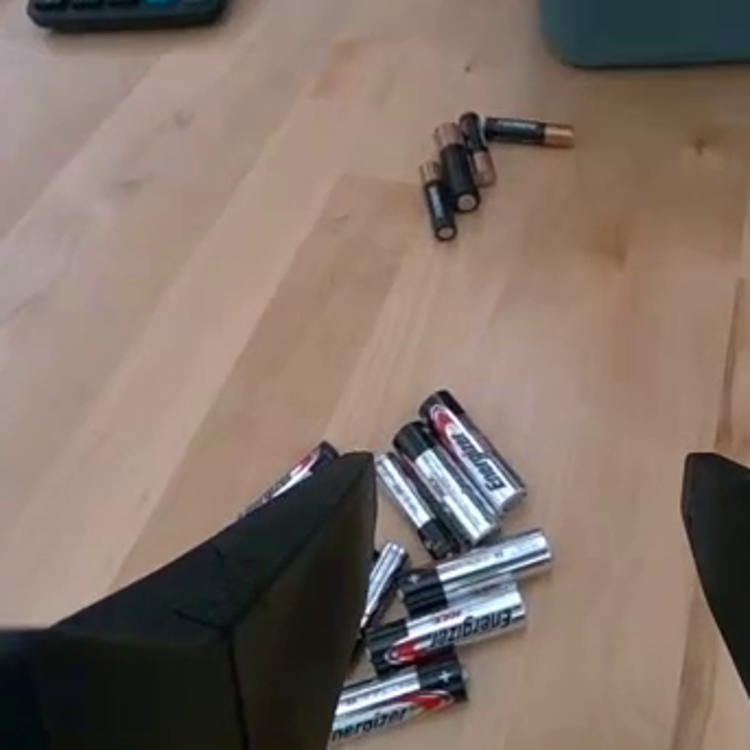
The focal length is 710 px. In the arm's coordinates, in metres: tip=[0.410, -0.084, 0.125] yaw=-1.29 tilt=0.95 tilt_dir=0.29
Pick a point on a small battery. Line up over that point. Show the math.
Small battery: at (409, 639)
Going straight down, the gripper lands at: (522, 671)
Error right in the picture ≈ -0.034 m
Error up in the picture ≈ 0.007 m
Picture right, in the arm's axes = (cos(yaw), sin(yaw)) = (cos(-1.29), sin(-1.29)) = (0.277, -0.961)
Picture up, in the arm's axes = (-sin(yaw), cos(yaw)) = (0.961, 0.277)
Move = error right · picture right + error up · picture up = -0.034 · (0.277, -0.961) + 0.007 · (0.961, 0.277) = (-0.003, 0.035) m
Target = tip + move = (0.410, -0.084) + (-0.003, 0.035) = (0.407, -0.049) m
Distance to move = √((-0.003)² + 0.035²) = 0.035 m
Lined up before the move (within 0.02 m)? 0.035 ≥ 0.02, so no
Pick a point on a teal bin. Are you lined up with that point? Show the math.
Teal bin: at (633, 14)
Going straight down, the gripper lands at: (522, 671)
Error right in the picture ≈ 0.065 m
Error up in the picture ≈ 0.291 m
Picture right, in the arm's axes = (cos(yaw), sin(yaw)) = (cos(-1.29), sin(-1.29)) = (0.277, -0.961)
Picture up, in the arm's axes = (-sin(yaw), cos(yaw)) = (0.961, 0.277)
Move = error right · picture right + error up · picture up = 0.065 · (0.277, -0.961) + 0.291 · (0.961, 0.277) = (0.298, 0.018) m
Target = tip + move = (0.410, -0.084) + (0.298, 0.018) = (0.708, -0.066) m
Distance to move = √(0.298² + 0.018²) = 0.299 m
Lined up (within 0.02 m)? 0.299 ≥ 0.02, so no
